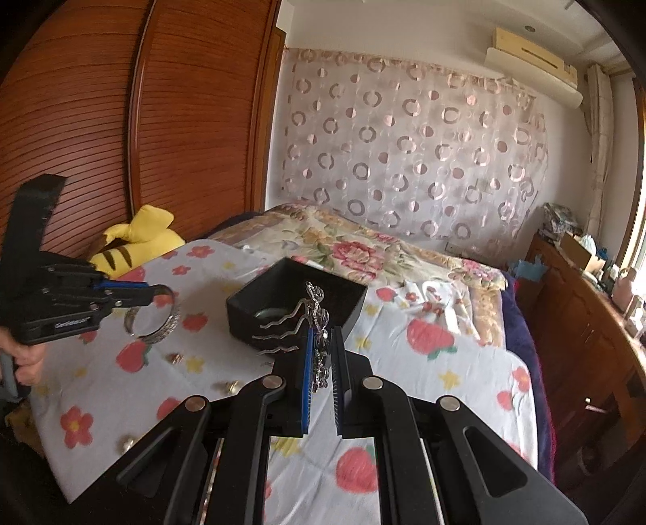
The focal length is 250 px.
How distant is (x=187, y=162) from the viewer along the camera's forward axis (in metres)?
0.859

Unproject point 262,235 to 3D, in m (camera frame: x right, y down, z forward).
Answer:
(-0.262, -0.164, 1.073)

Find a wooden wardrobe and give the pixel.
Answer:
(120,141)

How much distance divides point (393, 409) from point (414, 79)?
2.157 metres

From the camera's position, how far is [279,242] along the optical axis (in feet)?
3.527

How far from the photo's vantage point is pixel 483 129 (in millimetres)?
1359

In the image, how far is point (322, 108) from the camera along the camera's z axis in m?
1.789

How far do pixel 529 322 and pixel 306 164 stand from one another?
223.7 centimetres

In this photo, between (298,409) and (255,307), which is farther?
(255,307)

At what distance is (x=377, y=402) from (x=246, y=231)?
111.0 cm

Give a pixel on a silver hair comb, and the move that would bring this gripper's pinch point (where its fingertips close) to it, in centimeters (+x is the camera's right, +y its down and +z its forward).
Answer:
[307,318], offset (-0.9, -1.2, 0.0)

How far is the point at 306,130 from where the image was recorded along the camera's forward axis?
76.07 inches

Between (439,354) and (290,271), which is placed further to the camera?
(290,271)

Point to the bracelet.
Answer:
(161,323)

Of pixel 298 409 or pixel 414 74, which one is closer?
pixel 298 409

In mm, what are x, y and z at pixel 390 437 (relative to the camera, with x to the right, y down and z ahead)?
(18, 44, 54)

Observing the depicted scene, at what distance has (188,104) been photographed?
71.7cm

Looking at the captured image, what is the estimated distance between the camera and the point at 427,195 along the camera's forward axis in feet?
5.905

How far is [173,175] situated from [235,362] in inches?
35.42

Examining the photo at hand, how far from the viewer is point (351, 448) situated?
185 millimetres
